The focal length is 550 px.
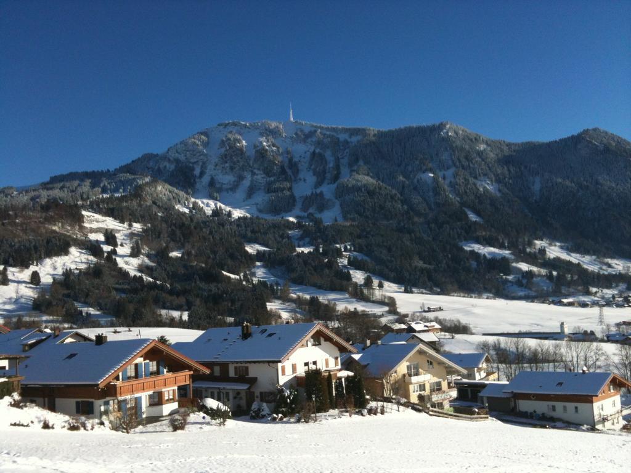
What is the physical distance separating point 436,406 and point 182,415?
1079 inches

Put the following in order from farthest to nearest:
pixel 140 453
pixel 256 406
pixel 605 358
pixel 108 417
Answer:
pixel 605 358 → pixel 256 406 → pixel 108 417 → pixel 140 453

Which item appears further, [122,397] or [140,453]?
[122,397]

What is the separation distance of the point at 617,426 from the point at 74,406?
41189mm

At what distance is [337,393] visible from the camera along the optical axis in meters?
37.6

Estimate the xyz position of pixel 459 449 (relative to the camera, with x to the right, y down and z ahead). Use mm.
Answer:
(6341, 9382, 24281)

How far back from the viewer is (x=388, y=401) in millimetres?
40781

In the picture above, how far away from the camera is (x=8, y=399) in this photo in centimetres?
2584

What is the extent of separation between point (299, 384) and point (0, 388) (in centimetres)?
1807

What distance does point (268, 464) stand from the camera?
60.3 ft

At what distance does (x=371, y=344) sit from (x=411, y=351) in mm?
14866

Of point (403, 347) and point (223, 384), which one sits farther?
point (403, 347)

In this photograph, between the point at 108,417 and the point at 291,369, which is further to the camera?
the point at 291,369

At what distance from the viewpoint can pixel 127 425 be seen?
25.3m

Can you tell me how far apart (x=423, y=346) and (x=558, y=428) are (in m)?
12.2

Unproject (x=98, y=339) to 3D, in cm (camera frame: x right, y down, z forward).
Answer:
(-1287, 613, 3275)

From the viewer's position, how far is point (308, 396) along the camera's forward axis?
3388 cm

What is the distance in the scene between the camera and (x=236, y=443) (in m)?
22.6

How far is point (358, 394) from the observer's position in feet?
119

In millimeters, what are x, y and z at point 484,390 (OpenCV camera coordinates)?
(15829, 14387, 51562)

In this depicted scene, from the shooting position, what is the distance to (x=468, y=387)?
187 ft

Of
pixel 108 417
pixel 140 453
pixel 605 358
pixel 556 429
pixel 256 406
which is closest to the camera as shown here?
pixel 140 453

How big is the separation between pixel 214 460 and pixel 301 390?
61.8ft
